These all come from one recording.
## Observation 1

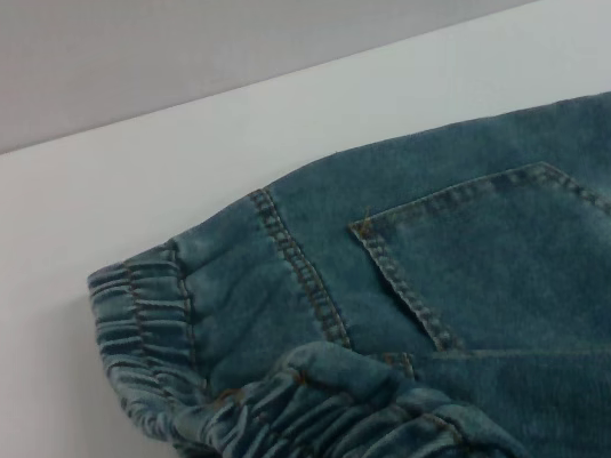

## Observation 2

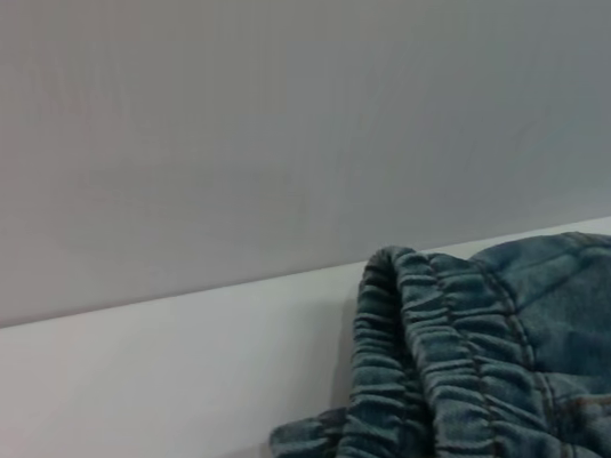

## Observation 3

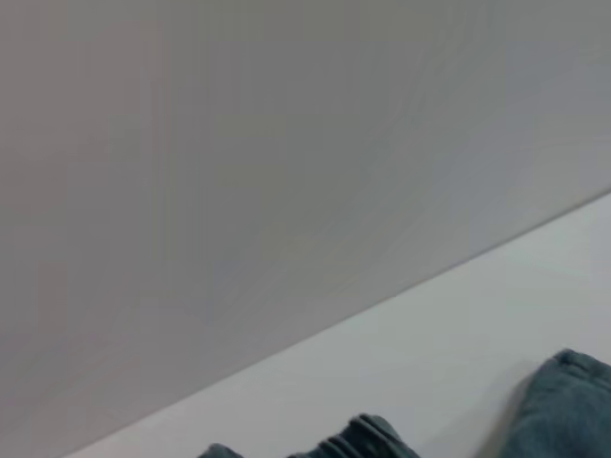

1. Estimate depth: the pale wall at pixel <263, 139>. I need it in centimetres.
32.6 cm.
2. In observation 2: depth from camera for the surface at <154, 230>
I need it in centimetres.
27.4 cm.
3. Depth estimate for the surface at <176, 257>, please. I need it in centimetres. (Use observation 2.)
28.7 cm.
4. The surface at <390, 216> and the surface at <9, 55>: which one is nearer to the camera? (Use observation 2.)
The surface at <9, 55>.
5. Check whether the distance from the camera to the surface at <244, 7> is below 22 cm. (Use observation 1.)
No.
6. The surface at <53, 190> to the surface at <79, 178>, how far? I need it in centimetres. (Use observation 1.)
1.5 cm.
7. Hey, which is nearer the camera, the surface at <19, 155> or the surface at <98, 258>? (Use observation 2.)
The surface at <19, 155>.
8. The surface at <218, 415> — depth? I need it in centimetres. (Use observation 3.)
37.7 cm.
